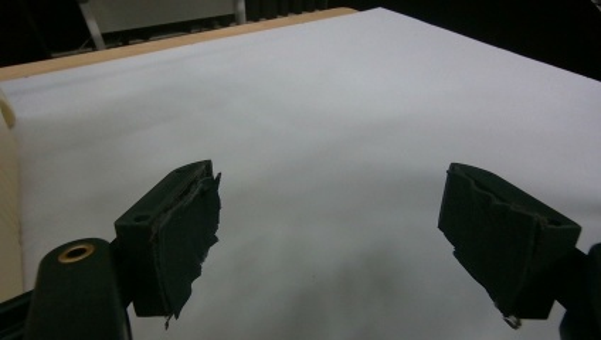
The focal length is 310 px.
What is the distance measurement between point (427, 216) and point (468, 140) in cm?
11.9

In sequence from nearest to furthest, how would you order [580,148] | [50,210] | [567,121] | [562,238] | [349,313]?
[562,238]
[349,313]
[50,210]
[580,148]
[567,121]

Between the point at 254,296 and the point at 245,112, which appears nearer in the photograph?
the point at 254,296

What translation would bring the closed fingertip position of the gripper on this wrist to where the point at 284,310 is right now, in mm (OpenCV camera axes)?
(-19, 72, 60)

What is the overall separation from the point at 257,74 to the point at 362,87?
0.430ft

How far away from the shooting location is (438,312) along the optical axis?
0.576 ft

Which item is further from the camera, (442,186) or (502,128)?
(502,128)

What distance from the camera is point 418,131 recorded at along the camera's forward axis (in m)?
0.309

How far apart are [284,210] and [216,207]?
0.131 meters

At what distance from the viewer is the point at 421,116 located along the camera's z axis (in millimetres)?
329

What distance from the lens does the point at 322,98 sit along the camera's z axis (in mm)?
348

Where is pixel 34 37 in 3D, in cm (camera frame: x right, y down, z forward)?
(-109.9, -54.9, 126.4)

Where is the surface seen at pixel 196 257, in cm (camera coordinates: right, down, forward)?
(-2.8, 2.4, 8.3)

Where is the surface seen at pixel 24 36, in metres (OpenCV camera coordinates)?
(-1.125, -0.548, 1.248)

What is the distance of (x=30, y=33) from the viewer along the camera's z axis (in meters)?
1.251

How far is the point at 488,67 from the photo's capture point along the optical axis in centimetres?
43.3

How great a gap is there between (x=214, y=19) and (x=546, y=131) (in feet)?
5.856

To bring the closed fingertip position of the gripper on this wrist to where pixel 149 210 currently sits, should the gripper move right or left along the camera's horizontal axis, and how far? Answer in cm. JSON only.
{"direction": "left", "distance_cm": 4.4}

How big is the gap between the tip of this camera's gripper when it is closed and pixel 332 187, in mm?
133

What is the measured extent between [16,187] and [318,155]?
0.760 ft

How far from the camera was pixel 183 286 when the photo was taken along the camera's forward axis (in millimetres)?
76

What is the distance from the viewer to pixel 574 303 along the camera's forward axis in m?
0.064

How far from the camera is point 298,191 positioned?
24.1 cm

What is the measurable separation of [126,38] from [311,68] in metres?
1.577

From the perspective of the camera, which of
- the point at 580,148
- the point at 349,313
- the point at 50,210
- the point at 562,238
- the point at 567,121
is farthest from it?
the point at 567,121

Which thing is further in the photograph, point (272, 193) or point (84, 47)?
point (84, 47)

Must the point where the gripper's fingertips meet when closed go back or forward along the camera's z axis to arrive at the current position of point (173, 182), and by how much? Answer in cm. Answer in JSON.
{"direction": "back", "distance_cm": 2.9}
